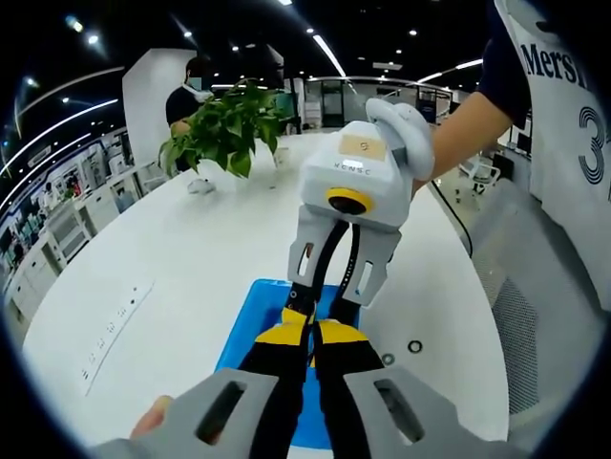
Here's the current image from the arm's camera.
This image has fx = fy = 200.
Q: is the point at (367, 78) behind the point at (400, 209) depth-wise
A: yes
Q: Tell me if the point at (337, 202) is beyond 0.078 meters from the camera.
A: yes
Q: Which has the larger distance to the camera, the point at (438, 105) or the point at (409, 146)? Use a full sentence.
A: For the point at (438, 105) versus the point at (409, 146), the deeper object is the point at (438, 105).
Q: What's the range from the camera to the point at (389, 201) in meters? A rough figure will do. Use a full sentence.
A: In this image, the depth of the point at (389, 201) is roughly 0.10 meters.
Q: Compute the depth of the point at (303, 339) in camera coordinates. Give it in meters. A rough figure will do. Use a full sentence.
A: The z-distance from the camera to the point at (303, 339) is 0.09 meters.
